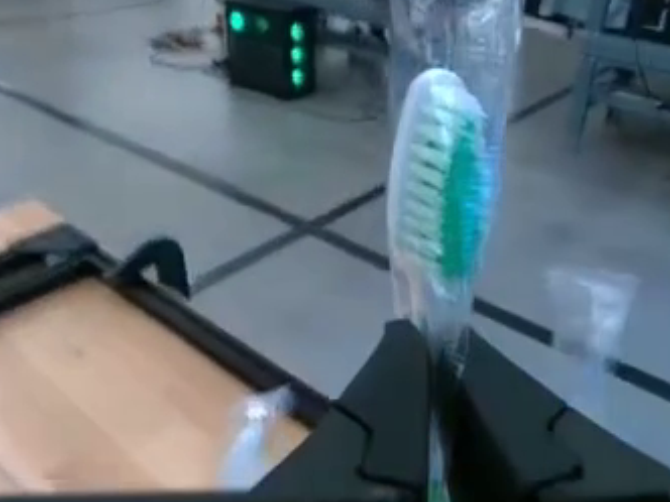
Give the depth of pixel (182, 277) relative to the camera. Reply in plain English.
Close to 2 feet.
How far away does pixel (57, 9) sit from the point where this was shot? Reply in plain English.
Approximately 17 feet.
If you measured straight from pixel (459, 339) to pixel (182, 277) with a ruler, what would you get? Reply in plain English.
The distance is about 2 feet.
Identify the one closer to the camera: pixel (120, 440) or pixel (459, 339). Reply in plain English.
Pixel (459, 339) is in front.
